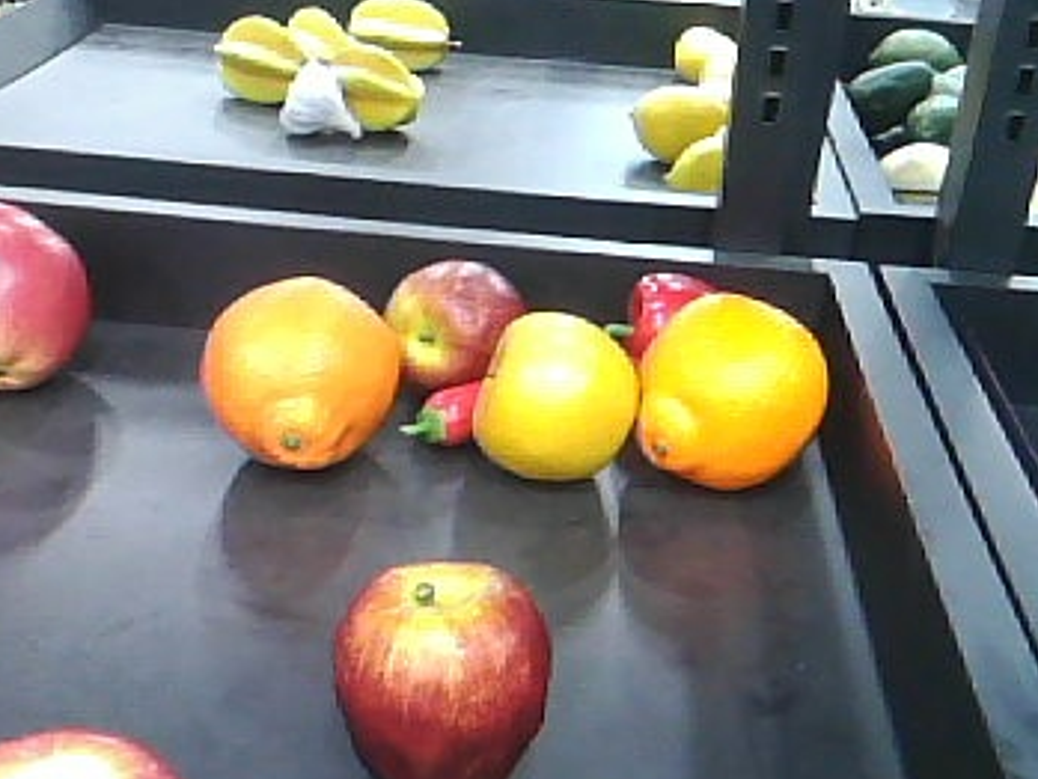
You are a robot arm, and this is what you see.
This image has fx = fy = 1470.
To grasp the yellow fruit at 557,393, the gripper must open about 2.9 in.
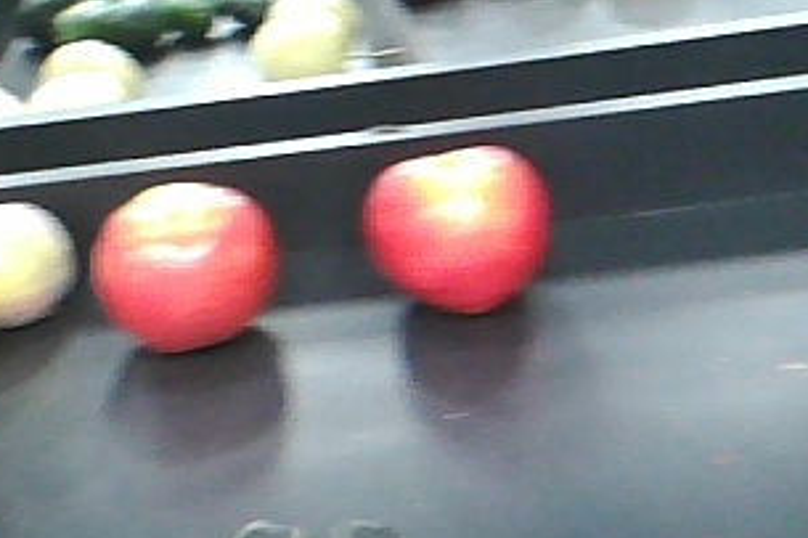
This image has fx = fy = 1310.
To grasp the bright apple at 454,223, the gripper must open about 4.1 in.
